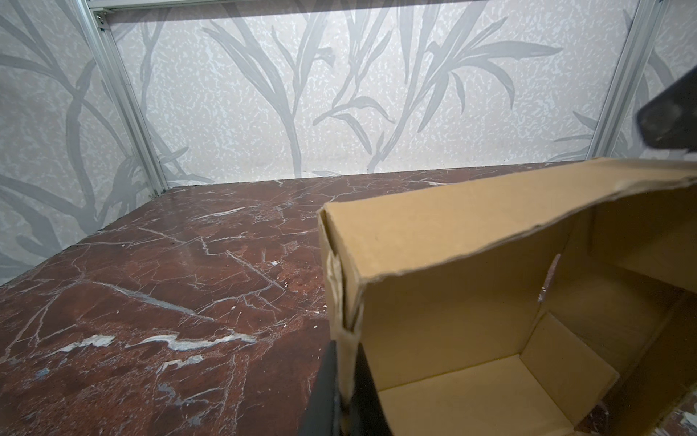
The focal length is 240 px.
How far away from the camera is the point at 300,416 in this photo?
0.174 meters

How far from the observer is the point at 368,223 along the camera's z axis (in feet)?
0.271

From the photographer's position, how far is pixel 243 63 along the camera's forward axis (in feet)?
1.927

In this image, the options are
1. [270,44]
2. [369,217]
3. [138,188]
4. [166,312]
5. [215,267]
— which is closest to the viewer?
[369,217]

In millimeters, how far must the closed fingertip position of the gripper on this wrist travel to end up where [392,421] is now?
110

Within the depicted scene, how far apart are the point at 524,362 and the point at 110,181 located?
0.809m

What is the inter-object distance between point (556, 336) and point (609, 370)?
2.8 centimetres

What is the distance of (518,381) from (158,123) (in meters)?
0.843

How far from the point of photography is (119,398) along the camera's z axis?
19.4 cm

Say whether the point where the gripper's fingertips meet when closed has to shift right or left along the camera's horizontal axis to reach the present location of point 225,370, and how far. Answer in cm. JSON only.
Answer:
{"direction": "left", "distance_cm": 10.2}

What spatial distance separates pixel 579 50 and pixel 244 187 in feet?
2.837

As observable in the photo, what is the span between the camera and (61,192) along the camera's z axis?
1.554ft

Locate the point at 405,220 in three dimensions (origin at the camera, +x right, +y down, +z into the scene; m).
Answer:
(0.020, 0.001, 0.084)

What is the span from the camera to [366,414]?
0.200 ft

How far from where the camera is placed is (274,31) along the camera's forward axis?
56.3 centimetres

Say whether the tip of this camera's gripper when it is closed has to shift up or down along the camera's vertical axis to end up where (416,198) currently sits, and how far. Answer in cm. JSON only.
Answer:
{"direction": "up", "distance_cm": 5.8}

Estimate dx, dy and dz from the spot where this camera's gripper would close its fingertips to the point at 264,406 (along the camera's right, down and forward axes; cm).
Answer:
(-6.1, 8.1, 8.8)

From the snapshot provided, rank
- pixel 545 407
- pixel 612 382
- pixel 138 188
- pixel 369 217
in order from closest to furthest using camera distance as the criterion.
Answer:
pixel 369 217
pixel 612 382
pixel 545 407
pixel 138 188

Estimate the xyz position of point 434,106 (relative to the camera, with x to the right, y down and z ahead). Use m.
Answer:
(0.223, -0.264, 0.626)

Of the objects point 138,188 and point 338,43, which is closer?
point 338,43

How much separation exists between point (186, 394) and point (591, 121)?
3.126ft

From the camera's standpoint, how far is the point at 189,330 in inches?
9.72

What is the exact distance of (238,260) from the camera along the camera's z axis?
1.141ft

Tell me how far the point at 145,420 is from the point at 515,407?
0.266m

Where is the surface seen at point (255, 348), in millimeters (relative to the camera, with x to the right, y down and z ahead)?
(-84, 112, 223)

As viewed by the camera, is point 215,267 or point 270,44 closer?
point 215,267

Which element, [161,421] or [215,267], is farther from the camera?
[215,267]
